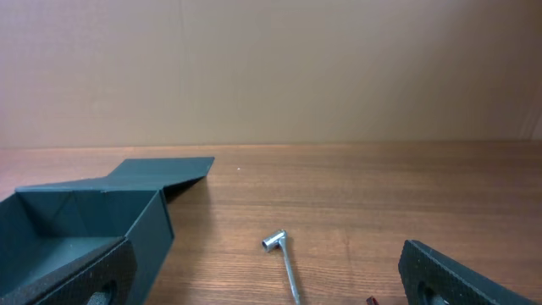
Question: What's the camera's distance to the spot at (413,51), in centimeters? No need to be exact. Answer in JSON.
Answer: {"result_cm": 52}

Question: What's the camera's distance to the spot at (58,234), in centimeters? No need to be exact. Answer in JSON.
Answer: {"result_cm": 37}

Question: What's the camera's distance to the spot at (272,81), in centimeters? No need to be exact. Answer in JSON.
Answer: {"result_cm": 57}

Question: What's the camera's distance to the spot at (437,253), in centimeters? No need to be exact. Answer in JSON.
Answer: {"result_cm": 8}

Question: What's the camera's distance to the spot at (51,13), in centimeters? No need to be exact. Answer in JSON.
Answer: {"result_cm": 54}

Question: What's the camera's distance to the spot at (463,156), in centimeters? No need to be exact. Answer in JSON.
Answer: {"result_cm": 54}

